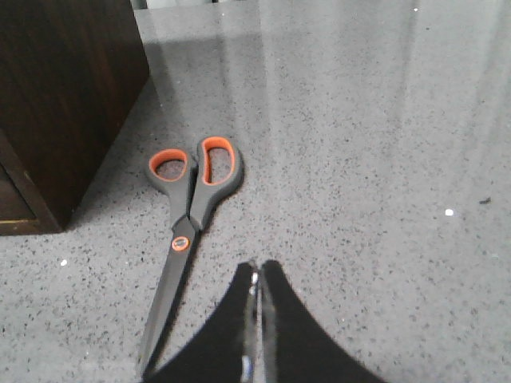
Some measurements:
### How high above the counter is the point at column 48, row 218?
16mm

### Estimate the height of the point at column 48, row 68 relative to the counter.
95mm

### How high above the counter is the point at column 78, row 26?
101mm

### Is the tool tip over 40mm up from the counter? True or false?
True

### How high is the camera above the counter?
195mm

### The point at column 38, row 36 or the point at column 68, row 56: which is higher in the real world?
The point at column 38, row 36

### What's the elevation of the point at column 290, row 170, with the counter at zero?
0mm

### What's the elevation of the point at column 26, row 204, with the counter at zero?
30mm

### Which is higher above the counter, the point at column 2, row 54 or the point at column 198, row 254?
The point at column 2, row 54

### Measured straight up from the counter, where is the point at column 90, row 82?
62mm

